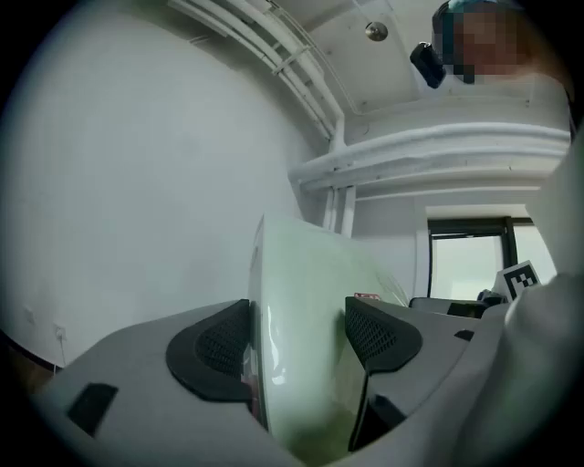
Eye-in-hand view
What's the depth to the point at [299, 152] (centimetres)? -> 141.6 centimetres from the camera.
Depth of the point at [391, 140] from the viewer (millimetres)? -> Depth: 671 millimetres.
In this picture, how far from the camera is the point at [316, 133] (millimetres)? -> Estimated at 1680 millimetres.
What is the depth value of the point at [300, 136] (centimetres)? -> Roughly 143.0 centimetres from the viewpoint.
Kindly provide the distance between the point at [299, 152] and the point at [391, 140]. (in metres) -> About 0.978 metres, straight-line.
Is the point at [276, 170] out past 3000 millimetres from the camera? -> No
